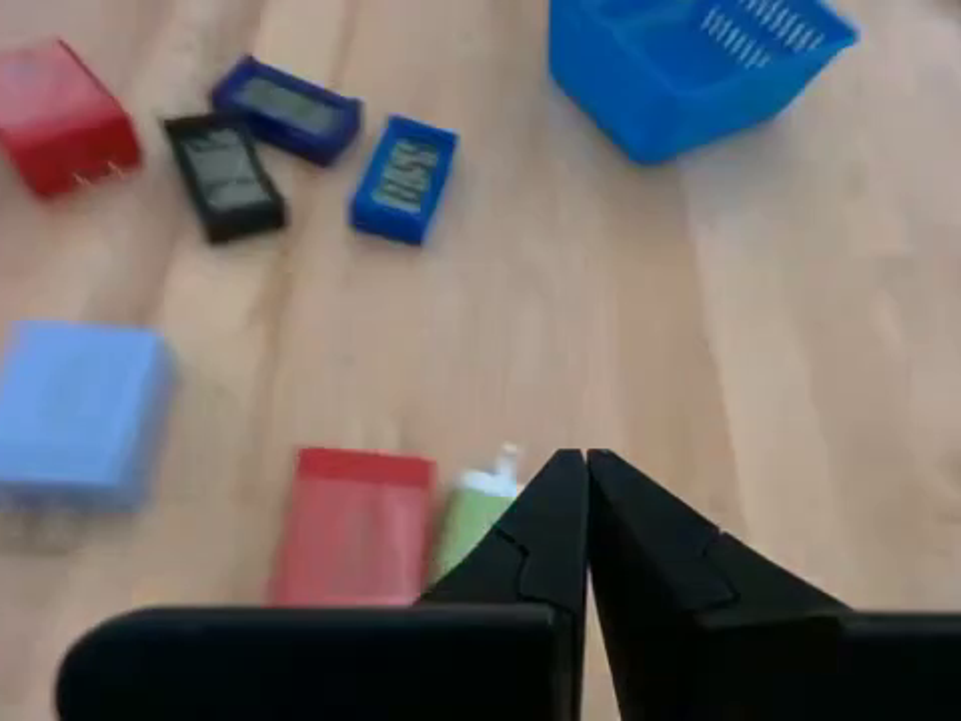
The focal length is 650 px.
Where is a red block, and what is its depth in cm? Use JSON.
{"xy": [359, 525], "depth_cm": 19.5}
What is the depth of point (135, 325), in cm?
24.2
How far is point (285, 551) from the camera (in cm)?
18.8
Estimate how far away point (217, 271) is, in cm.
26.1
